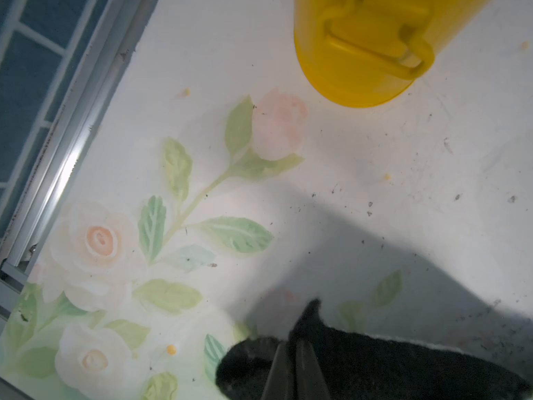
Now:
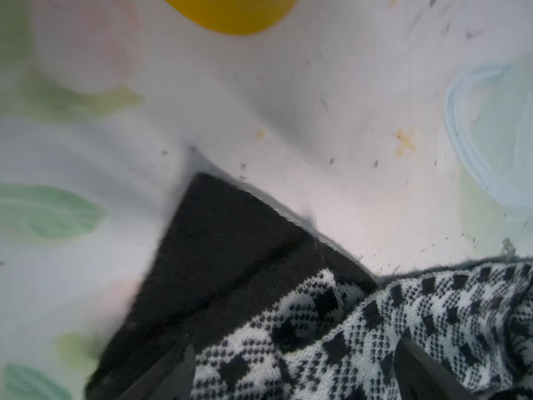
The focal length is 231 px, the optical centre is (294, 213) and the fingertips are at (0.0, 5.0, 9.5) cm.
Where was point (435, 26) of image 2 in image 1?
out of view
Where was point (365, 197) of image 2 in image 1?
[502, 234]
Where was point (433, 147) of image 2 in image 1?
out of view
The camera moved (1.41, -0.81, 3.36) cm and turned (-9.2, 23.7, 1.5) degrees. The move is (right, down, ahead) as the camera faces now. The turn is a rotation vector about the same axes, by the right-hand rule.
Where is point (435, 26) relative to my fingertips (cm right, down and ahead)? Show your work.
Match in image 1: out of view, so can't triangulate
Estimated depth ≈ 16.8 cm
Right of the camera ≈ 10.3 cm
Down from the camera ≈ -12.8 cm
From the fingertips = (right, down, depth) − fingertips = (10.3, -12.8, 16.8) − (0.0, 5.0, 9.5) = (10.3, -17.8, 7.3) cm
Between the fingers? no
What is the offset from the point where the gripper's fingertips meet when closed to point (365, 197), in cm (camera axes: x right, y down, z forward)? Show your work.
Match in image 1: (502, 234)
Lens distortion: small
Corrected for the turn = (502, 234) rotated by (9.2, -23.7, -1.5) degrees = (370, 193)
Disparity in x = 370 − 365 = 5 px, too small to triangulate
Estimated depth ≈ 18.2 cm
Right of the camera = (x − centre x) × depth / focal length = (365 − 294) × 18.2 / 231 = 5.6 cm
Down from the camera = (y − centre y) × depth / focal length = (197 − 213) × 18.2 / 231 = -1.3 cm
From the fingertips = (right, down, depth) − fingertips = (5.6, -1.3, 18.2) − (0.0, 5.0, 9.5) = (5.6, -6.3, 8.7) cm
Between the fingers? no
